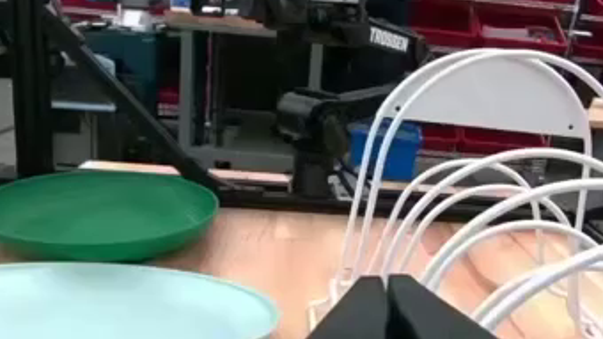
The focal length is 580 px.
Input: Range to the surface at (176, 119)?
a: 50.4 inches
b: 74.1 inches
c: 108.9 inches
d: 34.2 inches
Output: c
Input: The surface at (80, 63) or the surface at (162, 240), farther from camera?
a: the surface at (80, 63)
b: the surface at (162, 240)
Output: a
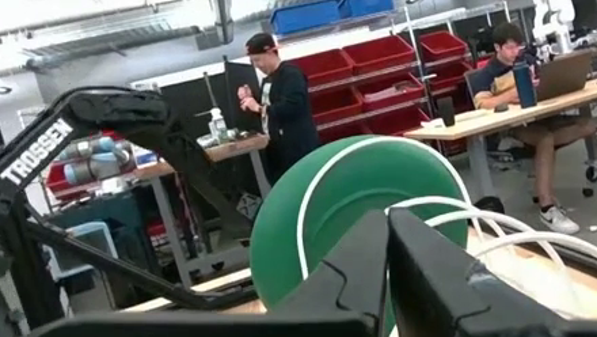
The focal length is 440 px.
Input: Range to the surface at (543, 46)?
a: 116.1 inches
b: 55.9 inches
Output: a
Input: The surface at (409, 103) or the surface at (590, 228), farther from camera?
a: the surface at (590, 228)
b: the surface at (409, 103)
Output: b
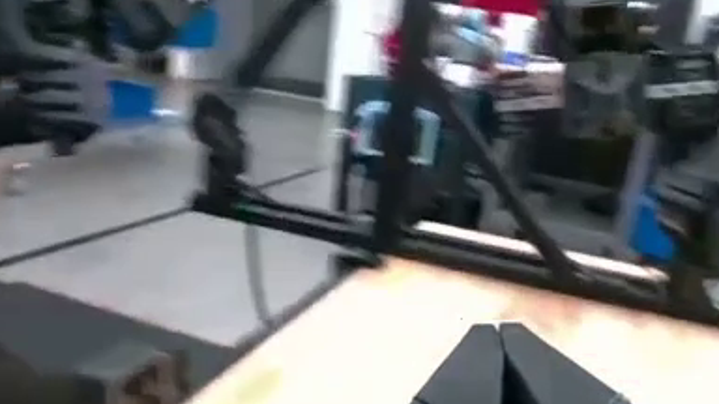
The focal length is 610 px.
Input: Range to the surface at (697, 350)?
a: 220.2 inches
b: 103.1 inches
c: 48.2 inches
d: 22.6 inches
Output: d
Input: The surface at (431, 386) or the surface at (195, 199), farther from camera?
a: the surface at (431, 386)
b: the surface at (195, 199)
Output: b
